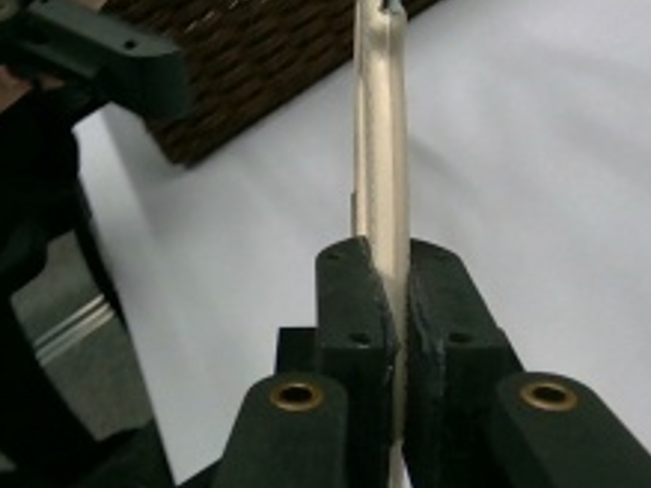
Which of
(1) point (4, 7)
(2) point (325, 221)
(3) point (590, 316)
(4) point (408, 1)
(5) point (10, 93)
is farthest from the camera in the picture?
(4) point (408, 1)

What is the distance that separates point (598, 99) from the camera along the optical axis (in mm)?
307

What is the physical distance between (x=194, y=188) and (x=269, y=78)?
82 mm

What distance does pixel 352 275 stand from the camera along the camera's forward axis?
0.318ft

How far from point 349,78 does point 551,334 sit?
234mm

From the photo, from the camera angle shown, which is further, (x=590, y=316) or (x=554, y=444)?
(x=590, y=316)

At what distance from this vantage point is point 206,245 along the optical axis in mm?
356

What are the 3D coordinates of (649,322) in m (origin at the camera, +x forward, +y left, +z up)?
(0.222, -0.112, -0.027)

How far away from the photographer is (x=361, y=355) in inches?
3.06

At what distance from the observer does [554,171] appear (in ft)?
0.944

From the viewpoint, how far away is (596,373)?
218 millimetres

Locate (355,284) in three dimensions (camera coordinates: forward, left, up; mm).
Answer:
(94, -4, -6)

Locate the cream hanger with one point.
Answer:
[381, 150]

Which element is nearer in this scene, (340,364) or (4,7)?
(340,364)

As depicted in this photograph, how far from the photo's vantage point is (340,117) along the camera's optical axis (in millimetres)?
387

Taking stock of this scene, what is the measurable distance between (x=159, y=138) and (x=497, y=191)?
21.4cm

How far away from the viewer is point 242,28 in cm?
38.1
